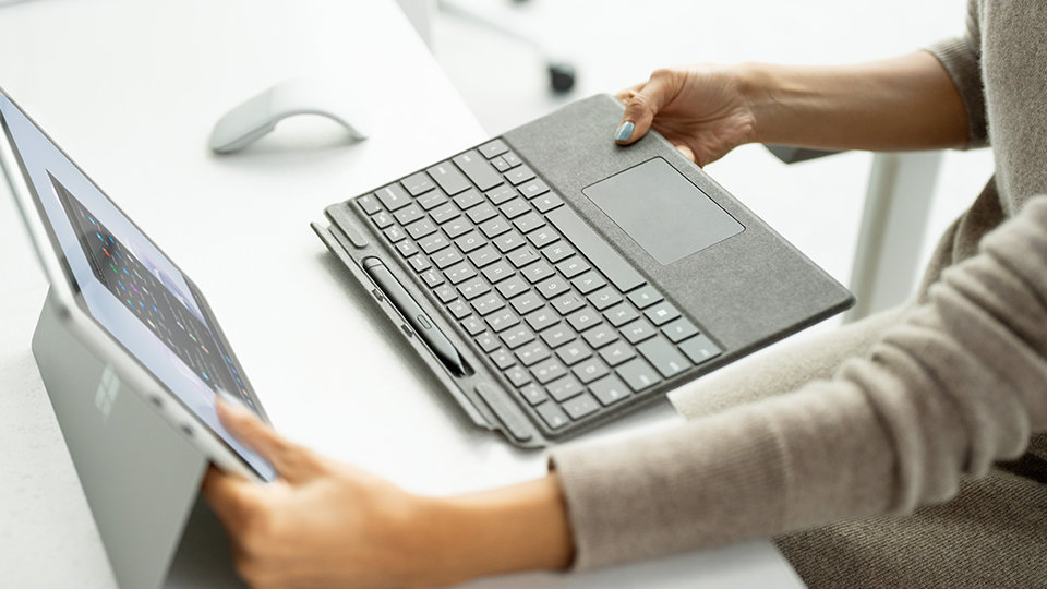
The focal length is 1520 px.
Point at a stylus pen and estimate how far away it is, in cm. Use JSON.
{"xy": [414, 315], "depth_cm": 97.5}
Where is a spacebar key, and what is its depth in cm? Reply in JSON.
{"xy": [596, 249], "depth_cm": 100.4}
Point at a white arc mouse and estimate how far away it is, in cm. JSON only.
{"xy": [284, 108], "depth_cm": 113.0}
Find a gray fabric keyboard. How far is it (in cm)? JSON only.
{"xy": [536, 287], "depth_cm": 98.5}
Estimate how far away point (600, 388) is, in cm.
91.1
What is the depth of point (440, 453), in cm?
90.4
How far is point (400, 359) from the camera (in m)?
0.967
